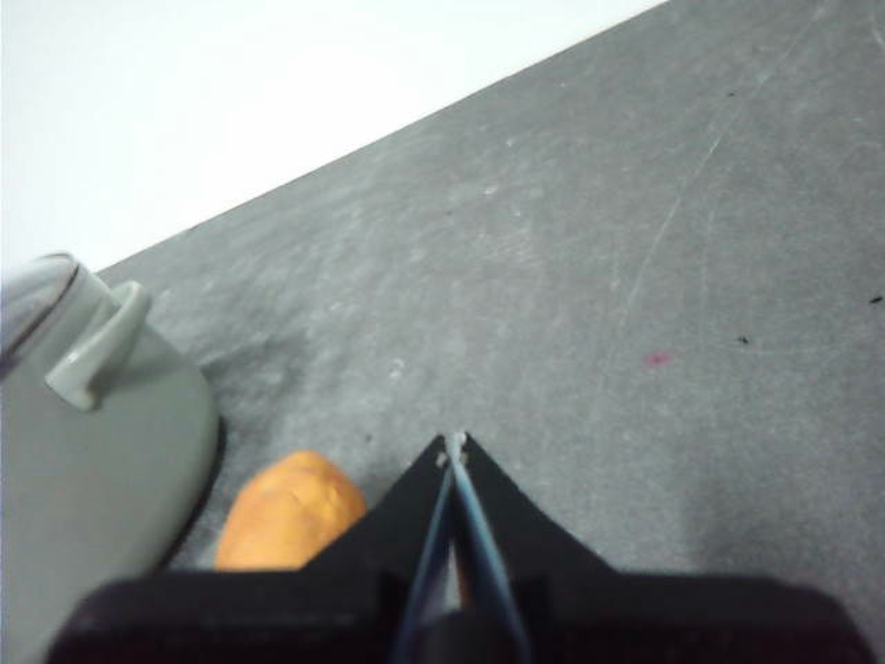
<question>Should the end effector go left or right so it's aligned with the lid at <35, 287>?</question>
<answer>left</answer>
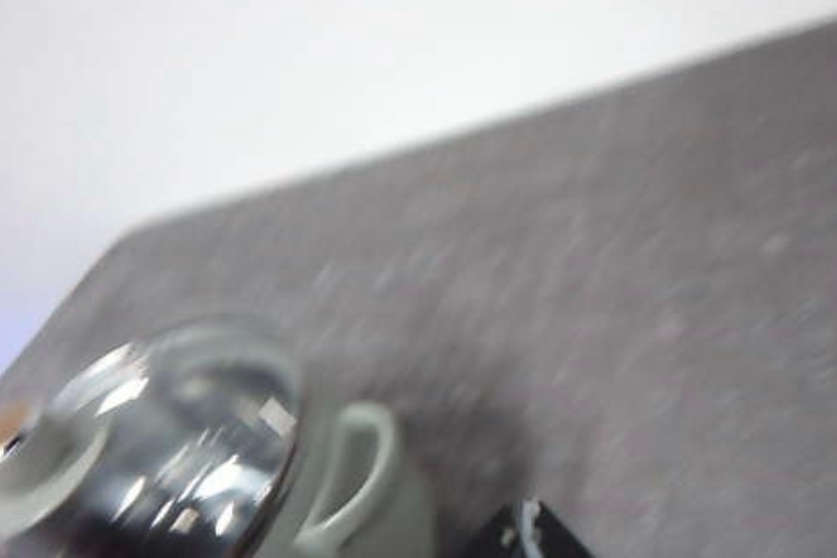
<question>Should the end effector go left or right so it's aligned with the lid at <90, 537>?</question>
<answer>left</answer>
